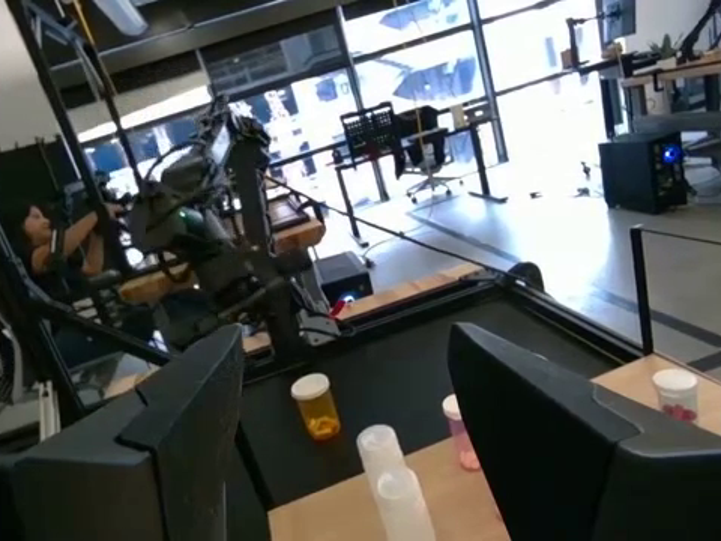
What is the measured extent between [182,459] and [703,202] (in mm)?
3444

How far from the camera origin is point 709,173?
3.114 meters

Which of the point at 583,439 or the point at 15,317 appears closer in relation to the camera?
the point at 583,439

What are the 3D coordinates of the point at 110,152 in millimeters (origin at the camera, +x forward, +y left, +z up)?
(3350, 1784, 843)

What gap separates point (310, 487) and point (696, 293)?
2252 millimetres

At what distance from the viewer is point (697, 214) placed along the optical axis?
109.37 inches

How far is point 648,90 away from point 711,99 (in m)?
0.329

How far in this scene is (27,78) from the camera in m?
3.154

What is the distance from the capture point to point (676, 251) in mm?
2602

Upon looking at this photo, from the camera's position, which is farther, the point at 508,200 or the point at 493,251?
the point at 508,200

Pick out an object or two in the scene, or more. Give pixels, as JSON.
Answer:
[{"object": "person", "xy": [36, 239]}]

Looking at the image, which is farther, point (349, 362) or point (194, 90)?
point (194, 90)

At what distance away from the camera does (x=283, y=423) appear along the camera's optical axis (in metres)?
0.626

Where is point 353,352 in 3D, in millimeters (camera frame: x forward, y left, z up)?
(755, 12, -124)

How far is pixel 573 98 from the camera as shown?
3878 millimetres

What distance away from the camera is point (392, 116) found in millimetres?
3509

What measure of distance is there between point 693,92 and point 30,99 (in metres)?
4.182

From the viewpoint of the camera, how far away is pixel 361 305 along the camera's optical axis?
2.921 ft
